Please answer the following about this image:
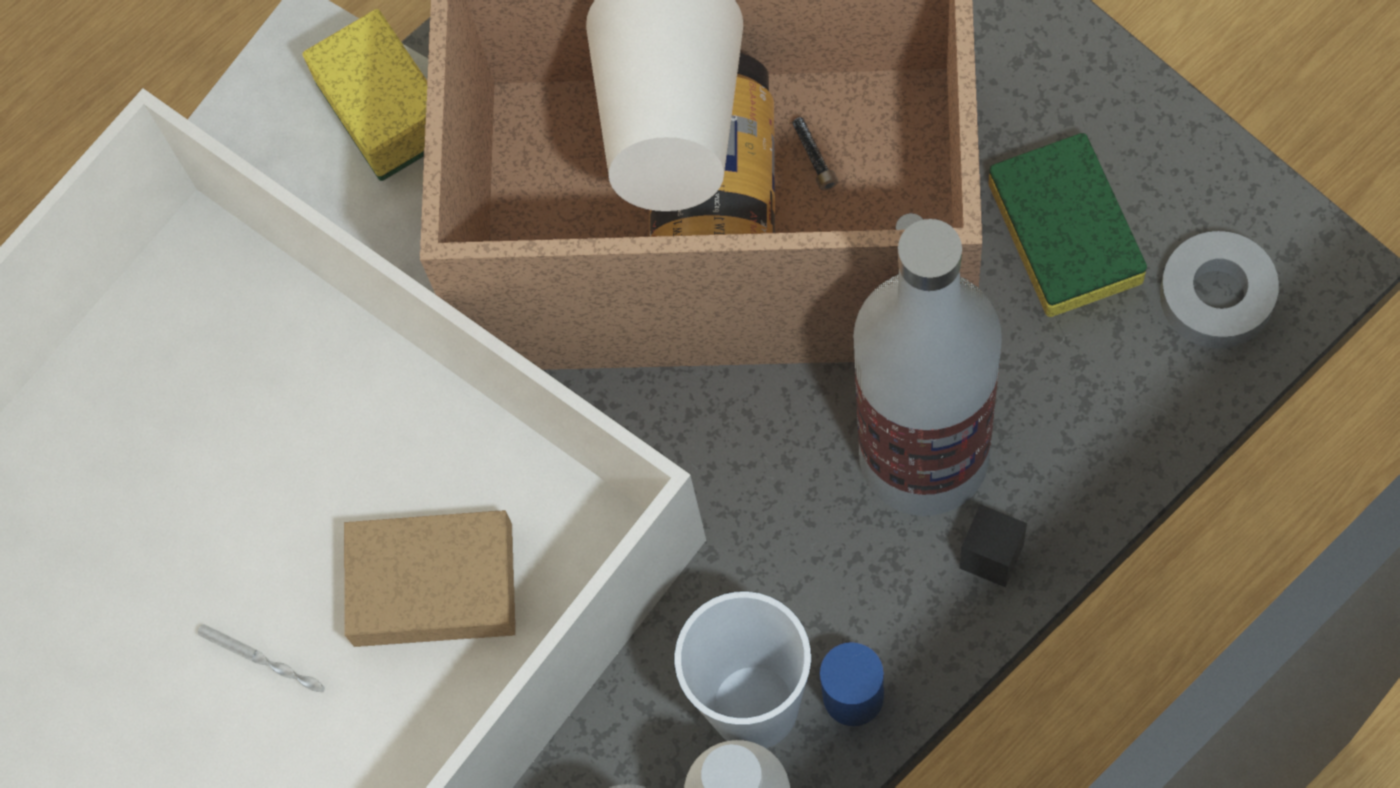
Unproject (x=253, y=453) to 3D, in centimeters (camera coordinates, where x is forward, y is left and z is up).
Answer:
(150.2, 26.6, -3.5)

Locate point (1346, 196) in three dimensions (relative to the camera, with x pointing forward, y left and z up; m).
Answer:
(2.469, -0.632, 0.193)

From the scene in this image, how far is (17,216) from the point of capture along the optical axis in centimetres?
257.0

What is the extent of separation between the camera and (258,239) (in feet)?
5.088

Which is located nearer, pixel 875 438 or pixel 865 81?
pixel 875 438

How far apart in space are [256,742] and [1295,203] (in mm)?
689

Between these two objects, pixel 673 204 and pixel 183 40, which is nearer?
pixel 673 204

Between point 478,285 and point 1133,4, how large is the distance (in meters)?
1.340

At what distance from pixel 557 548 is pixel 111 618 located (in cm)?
26.4

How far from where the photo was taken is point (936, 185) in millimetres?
1530

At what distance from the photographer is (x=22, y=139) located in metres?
2.600

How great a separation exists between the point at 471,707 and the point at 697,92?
37.1cm

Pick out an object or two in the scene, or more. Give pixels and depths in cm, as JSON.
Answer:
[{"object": "sponge", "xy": [1067, 224], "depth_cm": 149.1}, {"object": "cylinder", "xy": [852, 684], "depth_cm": 137.5}]

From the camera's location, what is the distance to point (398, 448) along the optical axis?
58.92 inches

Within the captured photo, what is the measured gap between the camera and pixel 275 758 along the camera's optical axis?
1.437 metres

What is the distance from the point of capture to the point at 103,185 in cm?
147.1

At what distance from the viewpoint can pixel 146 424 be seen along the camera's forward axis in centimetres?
151.4
